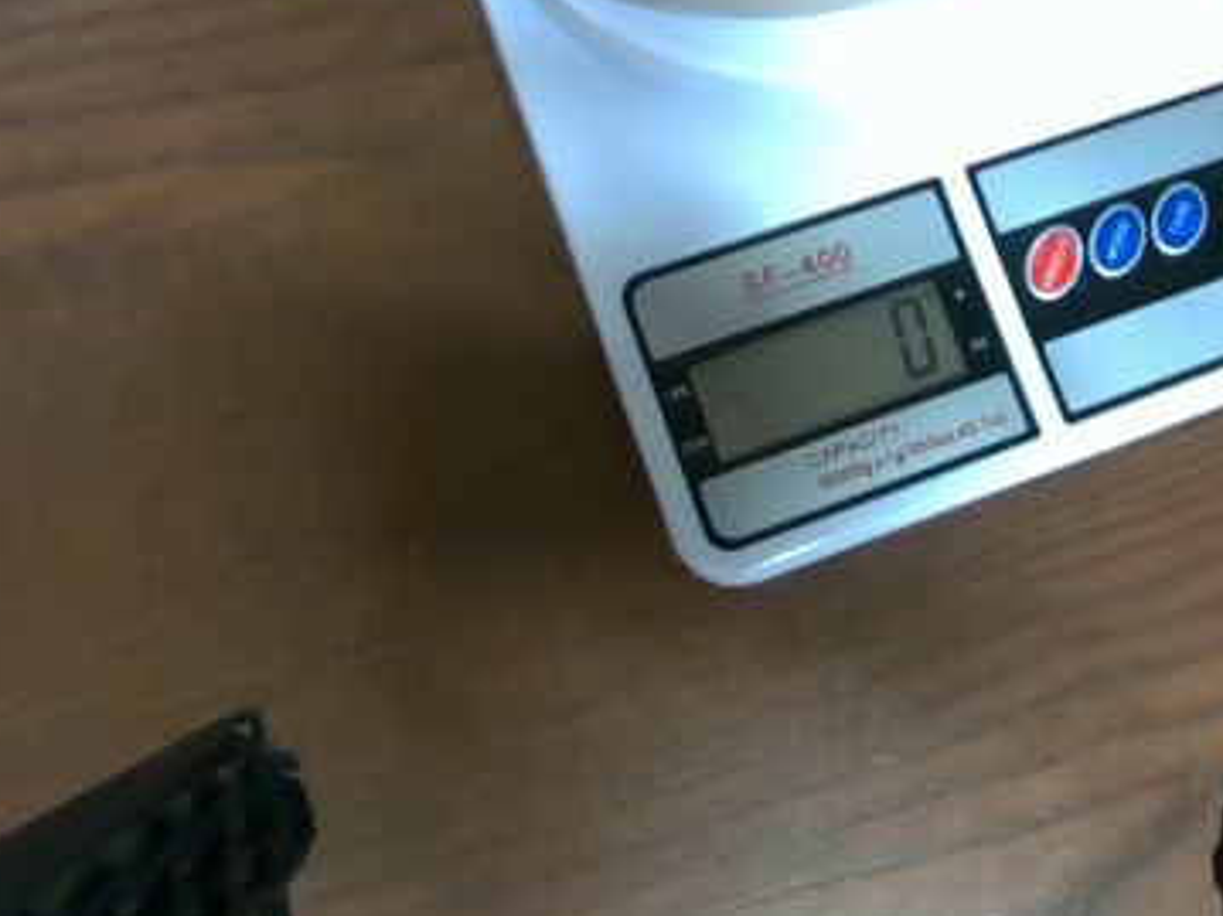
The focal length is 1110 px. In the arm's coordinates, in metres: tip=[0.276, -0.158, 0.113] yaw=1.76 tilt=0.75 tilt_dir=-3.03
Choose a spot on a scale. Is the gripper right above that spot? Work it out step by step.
Scale: at (955, 240)
Spot straight below the gripper: (723, 769)
Error right in the image ≈ 0.044 m
Error up in the image ≈ 0.101 m
Image right, in the arm's axes = (cos(yaw), sin(yaw)) = (cos(1.76), sin(1.76)) = (-0.188, 0.982)
Image up, in the arm's axes = (-sin(yaw), cos(yaw)) = (-0.982, -0.188)
Move = error right · image right + error up · image up = 0.044 · (-0.188, 0.982) + 0.101 · (-0.982, -0.188) = (-0.107, 0.024) m
Goal = tip + move = (0.276, -0.158) + (-0.107, 0.024) = (0.169, -0.134) m
Length of the move = √((-0.107)² + 0.024²) = 0.110 m
Lined up (within 0.02 m)? 0.110 ≥ 0.02, so no
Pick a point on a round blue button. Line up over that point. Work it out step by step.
Round blue button: at (1122, 233)
Spot straight below the gripper: (723, 769)
Error right in the image ≈ 0.078 m
Error up in the image ≈ 0.104 m
Image right, in the arm's axes = (cos(yaw), sin(yaw)) = (cos(1.76), sin(1.76)) = (-0.188, 0.982)
Image up, in the arm's axes = (-sin(yaw), cos(yaw)) = (-0.982, -0.188)
Move = error right · image right + error up · image up = 0.078 · (-0.188, 0.982) + 0.104 · (-0.982, -0.188) = (-0.117, 0.057) m
Goal = tip + move = (0.276, -0.158) + (-0.117, 0.057) = (0.159, -0.101) m
Length of the move = √((-0.117)² + 0.057²) = 0.130 m
Lined up already (within 0.02 m)? 0.130 ≥ 0.02, so no
